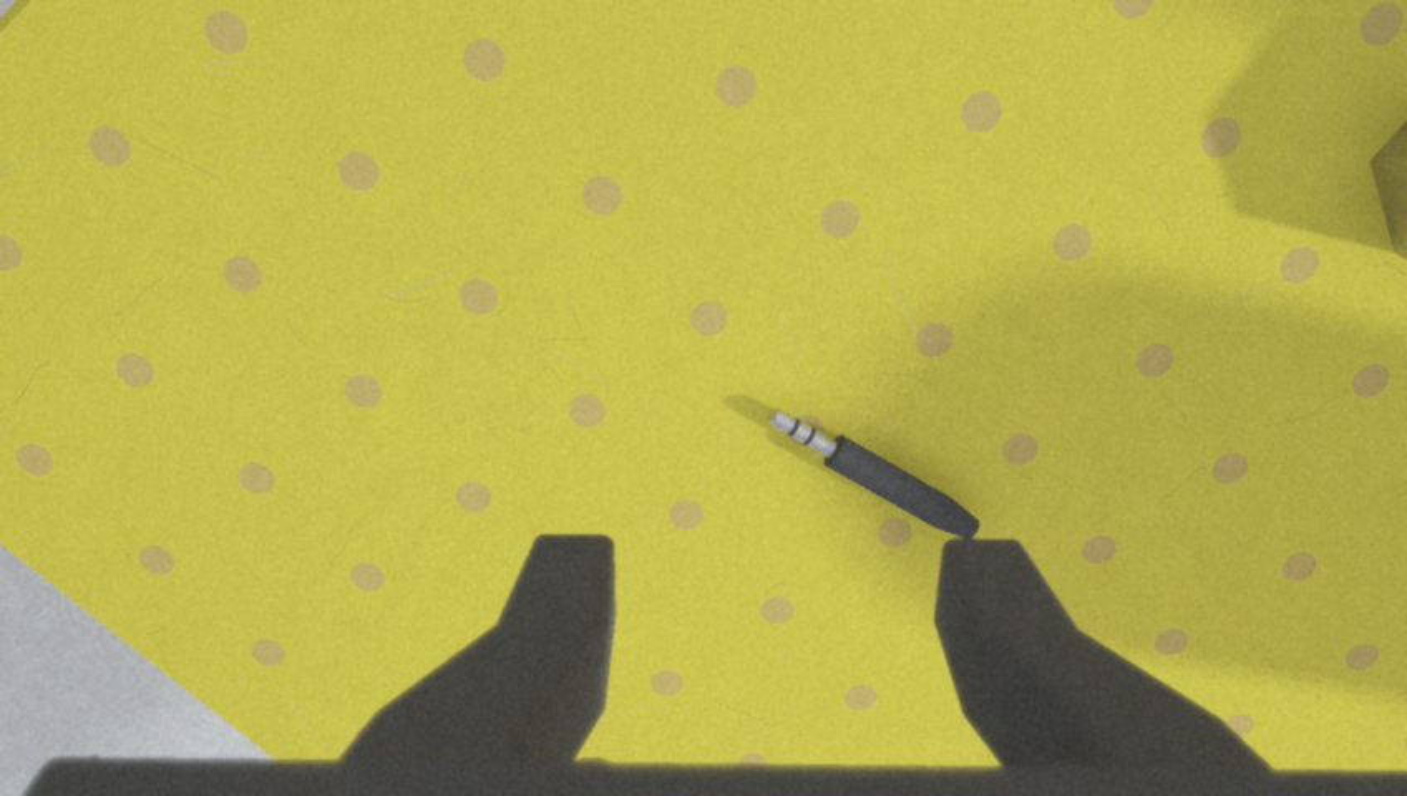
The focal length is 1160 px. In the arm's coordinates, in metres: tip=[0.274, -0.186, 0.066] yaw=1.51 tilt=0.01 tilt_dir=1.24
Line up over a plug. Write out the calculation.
Plug: at (881, 478)
Spot straight below the gripper: (745, 325)
Error right in the image ≈ 0.026 m
Error up in the image ≈ -0.027 m
Image right, in the arm's axes = (cos(yaw), sin(yaw)) = (cos(1.51), sin(1.51)) = (0.061, 0.998)
Image up, in the arm's axes = (-sin(yaw), cos(yaw)) = (-0.998, 0.061)
Move = error right × image right + error up × image up = 0.026 × (0.061, 0.998) + (-0.027) × (-0.998, 0.061) = (0.029, 0.024) m
New position = tip + move = (0.274, -0.186) + (0.029, 0.024) = (0.303, -0.162) m
Distance to move = √(0.029² + 0.024²) = 0.038 m
Lined up before moving (within 0.02 m)? 0.038 ≥ 0.02, so no
